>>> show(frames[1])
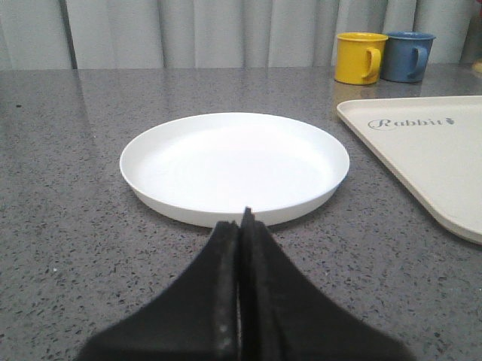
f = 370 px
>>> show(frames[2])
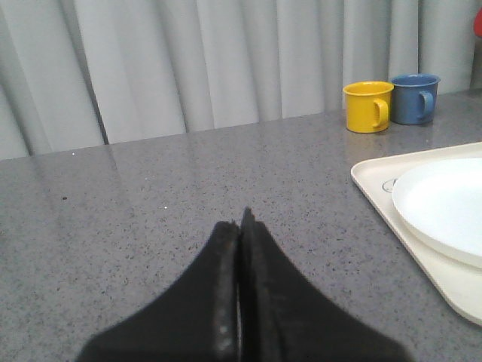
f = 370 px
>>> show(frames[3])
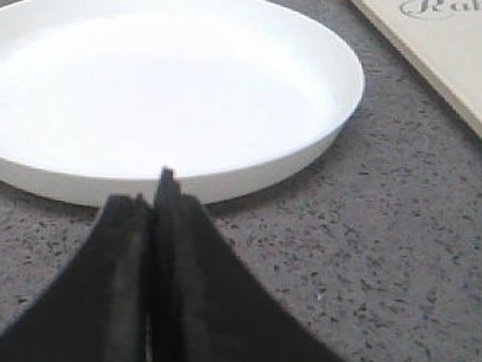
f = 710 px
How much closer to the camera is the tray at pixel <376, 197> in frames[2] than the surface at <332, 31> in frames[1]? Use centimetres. 27
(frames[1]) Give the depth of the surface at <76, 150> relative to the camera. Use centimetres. 35
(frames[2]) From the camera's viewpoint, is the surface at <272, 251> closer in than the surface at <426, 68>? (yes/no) yes
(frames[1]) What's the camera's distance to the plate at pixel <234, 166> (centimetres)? 32
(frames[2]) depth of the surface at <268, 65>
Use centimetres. 69
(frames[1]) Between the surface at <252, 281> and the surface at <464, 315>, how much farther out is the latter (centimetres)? 10
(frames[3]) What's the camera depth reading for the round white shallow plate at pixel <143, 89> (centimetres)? 31
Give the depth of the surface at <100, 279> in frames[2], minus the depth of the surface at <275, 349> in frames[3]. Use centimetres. 28
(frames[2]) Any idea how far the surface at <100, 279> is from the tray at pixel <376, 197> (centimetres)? 30
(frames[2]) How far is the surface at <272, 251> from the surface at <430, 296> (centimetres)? 25
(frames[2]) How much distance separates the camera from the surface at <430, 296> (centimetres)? 29
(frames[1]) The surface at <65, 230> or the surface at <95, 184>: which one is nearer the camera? surface at <65, 230>
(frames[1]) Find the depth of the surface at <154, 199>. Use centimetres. 24
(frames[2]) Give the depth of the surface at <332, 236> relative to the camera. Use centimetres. 37
